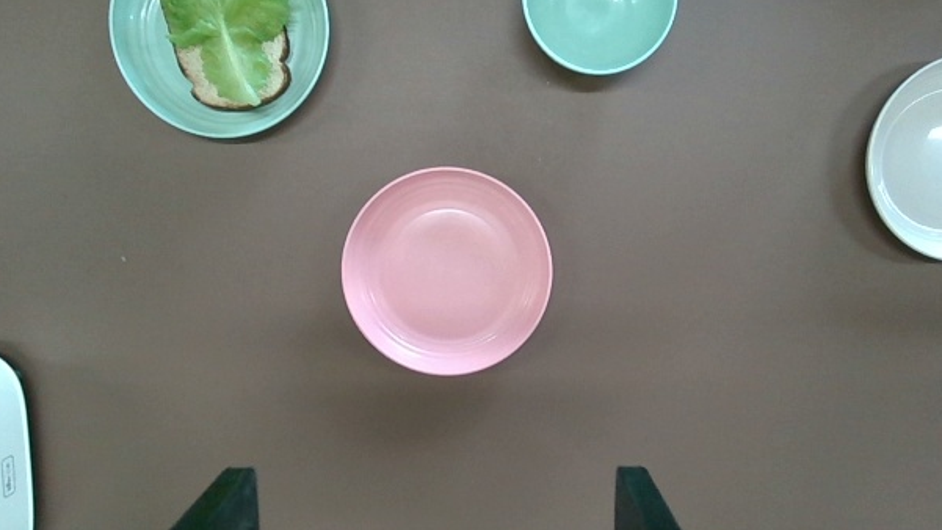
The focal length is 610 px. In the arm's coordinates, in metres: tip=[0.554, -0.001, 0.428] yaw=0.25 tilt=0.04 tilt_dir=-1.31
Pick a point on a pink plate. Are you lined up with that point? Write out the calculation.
Pink plate: pixel (445, 253)
Spot straight below the gripper: (466, 258)
Error right in the image ~ -0.020 m
Error up in the image ~ 0.005 m
Image right, in the arm's axes = (cos(yaw), sin(yaw)) = (cos(0.25), sin(0.25)) = (0.969, 0.247)
Image up, in the arm's axes = (-sin(yaw), cos(yaw)) = (-0.247, 0.969)
Move = error right * image right + error up * image up = -0.020 * (0.969, 0.247) + 0.005 * (-0.247, 0.969) = (-0.021, 0.000) m
Target = tip + move = (0.554, -0.001) + (-0.021, 0.000) = (0.533, -0.001) m
Length of the move = sqrt((-0.021)**2 + 0.000**2) = 0.021 m
Lined up (within 0.02 m)? 0.021 >= 0.02, so no
